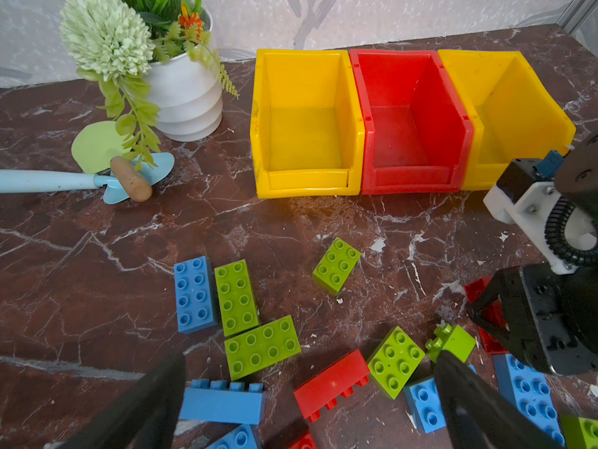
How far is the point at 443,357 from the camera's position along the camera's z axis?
3.41 inches

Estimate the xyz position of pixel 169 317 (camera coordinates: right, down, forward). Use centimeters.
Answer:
(-13.0, 8.8, 26.0)

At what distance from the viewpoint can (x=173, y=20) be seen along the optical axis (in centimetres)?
26.3

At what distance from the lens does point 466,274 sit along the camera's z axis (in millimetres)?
277

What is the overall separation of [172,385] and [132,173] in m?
0.267

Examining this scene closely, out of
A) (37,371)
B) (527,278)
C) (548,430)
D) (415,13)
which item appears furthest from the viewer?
(415,13)

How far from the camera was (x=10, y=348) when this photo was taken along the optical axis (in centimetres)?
25.0

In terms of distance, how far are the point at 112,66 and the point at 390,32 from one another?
1.605ft

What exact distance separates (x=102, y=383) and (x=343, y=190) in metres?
0.291

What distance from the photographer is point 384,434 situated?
21.7cm

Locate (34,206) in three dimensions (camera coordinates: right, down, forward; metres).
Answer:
(-0.318, -0.021, 0.317)

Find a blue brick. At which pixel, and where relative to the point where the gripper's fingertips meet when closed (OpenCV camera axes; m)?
[224,404], offset (-0.061, 0.082, 0.107)

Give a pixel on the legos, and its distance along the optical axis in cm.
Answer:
(259, 346), 23.0 cm

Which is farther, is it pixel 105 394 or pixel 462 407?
pixel 105 394

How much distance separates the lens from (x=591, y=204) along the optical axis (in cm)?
10.5

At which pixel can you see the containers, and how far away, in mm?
[410, 180], 289 mm

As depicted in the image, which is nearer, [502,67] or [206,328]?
[206,328]

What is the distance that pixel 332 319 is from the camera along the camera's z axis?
10.17 inches

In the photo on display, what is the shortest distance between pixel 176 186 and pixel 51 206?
0.145 meters

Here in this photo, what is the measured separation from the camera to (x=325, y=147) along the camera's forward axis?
354mm
